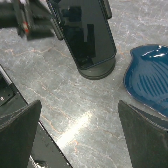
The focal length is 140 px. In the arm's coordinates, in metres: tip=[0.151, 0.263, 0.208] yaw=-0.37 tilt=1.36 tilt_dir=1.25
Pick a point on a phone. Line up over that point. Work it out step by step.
Phone: pixel (87, 31)
Going straight down, the gripper lands at: (100, 131)
Error right in the image: about 0.009 m, after correcting for the viewing angle (in raw pixels, the point is left of the landing spot)
Error up in the image: about 0.126 m
Image right, in the arm's axes = (cos(yaw), sin(yaw)) = (cos(-0.37), sin(-0.37)) = (0.932, -0.362)
Image up, in the arm's axes = (-sin(yaw), cos(yaw)) = (0.362, 0.932)
Move = error right * image right + error up * image up = 0.009 * (0.932, -0.362) + 0.126 * (0.362, 0.932) = (0.054, 0.114) m
New position = tip + move = (0.151, 0.263) + (0.054, 0.114) = (0.205, 0.377) m
Distance to move = sqrt(0.054^2 + 0.114^2) = 0.126 m
Lined up to begin with (within 0.02 m)? 0.126 >= 0.02, so no
